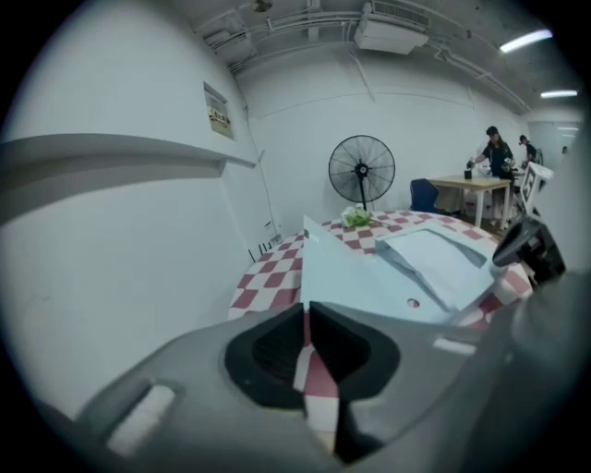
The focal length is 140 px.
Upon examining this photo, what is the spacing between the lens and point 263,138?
61.73 inches

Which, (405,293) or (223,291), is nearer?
(405,293)

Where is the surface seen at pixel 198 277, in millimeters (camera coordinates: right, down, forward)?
(-618, 256, 697)

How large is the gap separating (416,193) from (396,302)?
5.603ft

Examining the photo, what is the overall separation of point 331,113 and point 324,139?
383mm

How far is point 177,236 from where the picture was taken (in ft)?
2.04

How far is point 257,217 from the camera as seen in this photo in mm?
1491

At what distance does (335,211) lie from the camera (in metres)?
1.86

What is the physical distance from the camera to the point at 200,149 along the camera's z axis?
0.70 meters

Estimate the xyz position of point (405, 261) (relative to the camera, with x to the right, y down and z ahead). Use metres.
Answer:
(0.244, 0.065, 0.284)

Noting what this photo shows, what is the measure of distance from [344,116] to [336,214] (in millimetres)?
1313

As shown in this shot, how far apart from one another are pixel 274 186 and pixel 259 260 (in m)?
1.40

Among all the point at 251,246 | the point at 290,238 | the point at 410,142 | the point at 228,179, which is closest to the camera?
the point at 290,238

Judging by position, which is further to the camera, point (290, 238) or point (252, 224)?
point (252, 224)

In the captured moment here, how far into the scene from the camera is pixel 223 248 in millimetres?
1001

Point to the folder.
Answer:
(369,277)

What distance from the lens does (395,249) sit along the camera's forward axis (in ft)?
1.08

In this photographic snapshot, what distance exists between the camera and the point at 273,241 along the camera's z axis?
1770 millimetres
